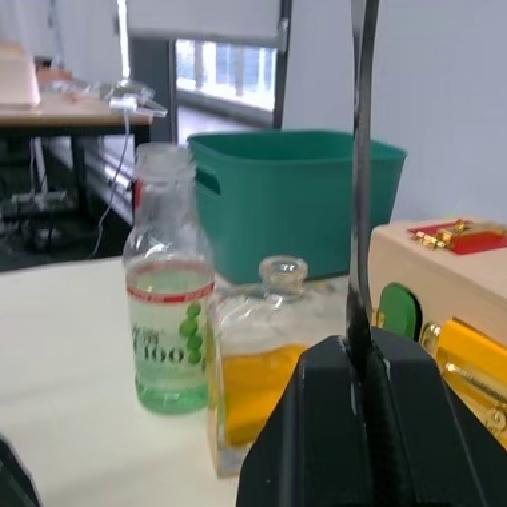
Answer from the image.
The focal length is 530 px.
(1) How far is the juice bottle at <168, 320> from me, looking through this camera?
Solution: Somewhere near 36.9 centimetres.
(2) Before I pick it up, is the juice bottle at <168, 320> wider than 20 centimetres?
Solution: nope
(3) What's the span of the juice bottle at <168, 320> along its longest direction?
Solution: That's around 19.9 centimetres.
